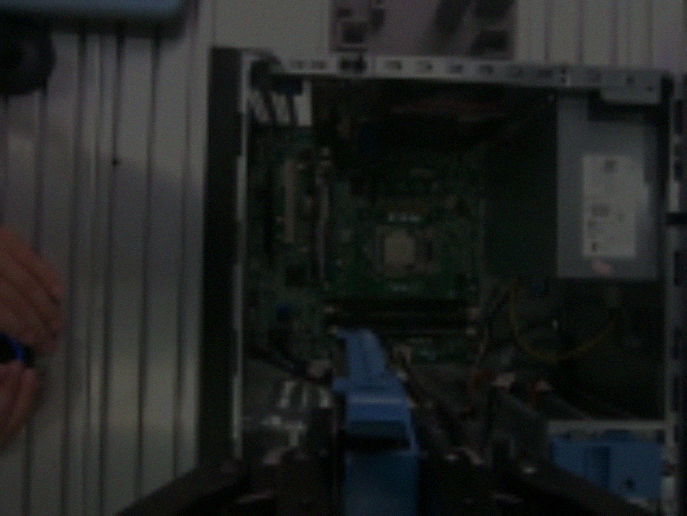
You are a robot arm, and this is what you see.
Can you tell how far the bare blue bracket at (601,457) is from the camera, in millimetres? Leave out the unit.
308
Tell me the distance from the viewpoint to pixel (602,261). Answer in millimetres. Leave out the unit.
318
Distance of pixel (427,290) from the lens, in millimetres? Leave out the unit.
456
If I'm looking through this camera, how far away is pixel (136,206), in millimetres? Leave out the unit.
463
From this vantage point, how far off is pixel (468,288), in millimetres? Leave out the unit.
458
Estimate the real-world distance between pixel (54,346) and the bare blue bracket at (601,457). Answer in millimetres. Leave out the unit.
521
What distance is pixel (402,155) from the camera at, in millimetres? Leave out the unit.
457
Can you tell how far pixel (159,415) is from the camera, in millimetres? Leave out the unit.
460
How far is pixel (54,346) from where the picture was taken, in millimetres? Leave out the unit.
450
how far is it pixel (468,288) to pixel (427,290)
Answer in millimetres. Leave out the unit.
45
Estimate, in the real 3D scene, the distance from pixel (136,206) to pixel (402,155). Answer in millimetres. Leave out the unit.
294
